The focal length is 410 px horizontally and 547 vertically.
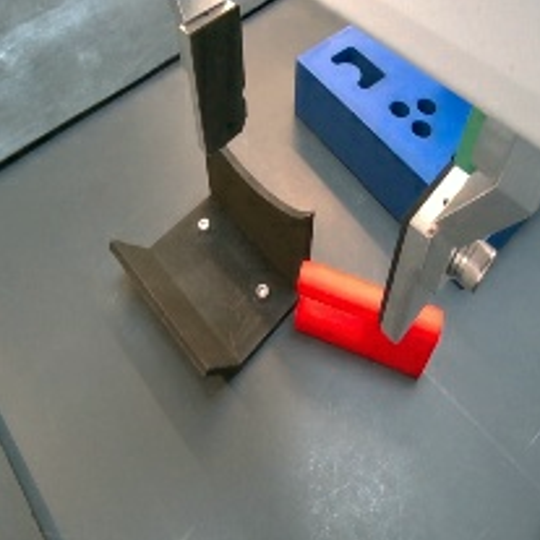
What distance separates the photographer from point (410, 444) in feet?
0.928

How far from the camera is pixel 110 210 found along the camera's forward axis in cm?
38.7

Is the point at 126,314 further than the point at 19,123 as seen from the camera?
No

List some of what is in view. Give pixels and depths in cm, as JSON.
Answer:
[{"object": "fixture", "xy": [228, 270], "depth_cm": 34.6}]

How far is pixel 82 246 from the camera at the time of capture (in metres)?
0.368

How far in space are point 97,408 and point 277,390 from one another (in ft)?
0.434

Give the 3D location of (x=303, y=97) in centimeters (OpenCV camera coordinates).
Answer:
(3.6, -13.5, 43.0)

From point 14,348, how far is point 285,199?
0.810 feet

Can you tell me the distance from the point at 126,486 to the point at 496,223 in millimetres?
260

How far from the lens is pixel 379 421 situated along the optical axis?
29.1 cm

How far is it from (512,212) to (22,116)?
0.457 m

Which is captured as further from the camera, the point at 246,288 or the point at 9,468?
the point at 246,288

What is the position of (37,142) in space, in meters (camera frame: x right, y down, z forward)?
(-0.239, -0.099, 0.428)

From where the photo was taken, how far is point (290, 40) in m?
0.520

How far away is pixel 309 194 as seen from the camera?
396 mm

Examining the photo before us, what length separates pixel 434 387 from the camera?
0.302m

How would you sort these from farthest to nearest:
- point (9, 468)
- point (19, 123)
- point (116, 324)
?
point (19, 123) → point (116, 324) → point (9, 468)

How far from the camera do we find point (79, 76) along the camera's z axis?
0.443 meters
